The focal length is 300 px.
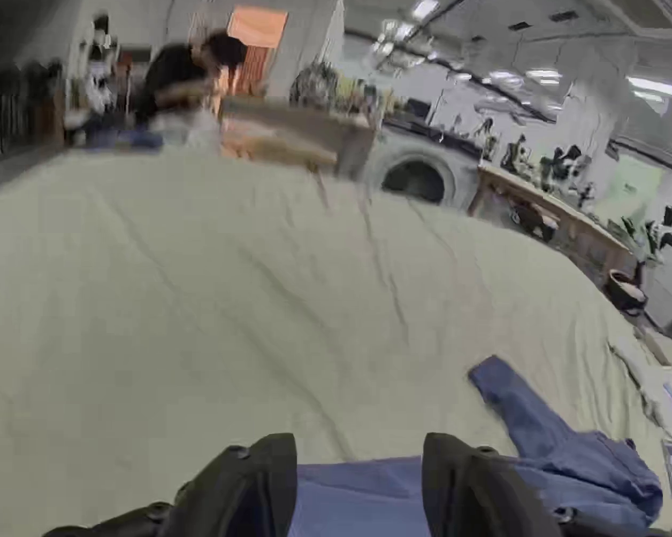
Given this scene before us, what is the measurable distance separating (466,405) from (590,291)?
990 millimetres

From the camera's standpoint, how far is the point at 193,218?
52.9 centimetres

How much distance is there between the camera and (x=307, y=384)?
309mm

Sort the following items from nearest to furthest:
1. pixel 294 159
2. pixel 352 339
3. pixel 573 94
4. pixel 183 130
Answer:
pixel 352 339 → pixel 183 130 → pixel 294 159 → pixel 573 94

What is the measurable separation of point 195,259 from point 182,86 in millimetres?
1398

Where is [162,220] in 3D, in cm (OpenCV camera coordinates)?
(-31.3, -9.3, 49.5)

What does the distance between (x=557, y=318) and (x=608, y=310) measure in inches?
19.58

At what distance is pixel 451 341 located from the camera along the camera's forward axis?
43.5cm

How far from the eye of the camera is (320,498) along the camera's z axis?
21.0 centimetres

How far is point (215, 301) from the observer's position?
0.373 m

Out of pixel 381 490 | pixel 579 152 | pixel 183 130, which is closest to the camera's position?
pixel 381 490

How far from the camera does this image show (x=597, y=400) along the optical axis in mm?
395

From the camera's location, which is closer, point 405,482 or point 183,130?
point 405,482

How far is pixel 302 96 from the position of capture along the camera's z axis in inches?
61.16

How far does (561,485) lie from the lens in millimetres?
240

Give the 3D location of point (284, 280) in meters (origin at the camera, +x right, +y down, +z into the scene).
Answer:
(-0.076, 0.018, 0.449)

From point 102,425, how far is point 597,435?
26.14 inches

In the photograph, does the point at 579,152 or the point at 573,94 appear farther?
the point at 573,94

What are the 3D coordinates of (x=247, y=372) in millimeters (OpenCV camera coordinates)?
(-94, 108, 299)

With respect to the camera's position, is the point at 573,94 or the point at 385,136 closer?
the point at 385,136

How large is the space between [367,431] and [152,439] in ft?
0.686

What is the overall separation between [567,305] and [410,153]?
1.103m

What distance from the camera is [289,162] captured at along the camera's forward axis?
166.1 centimetres
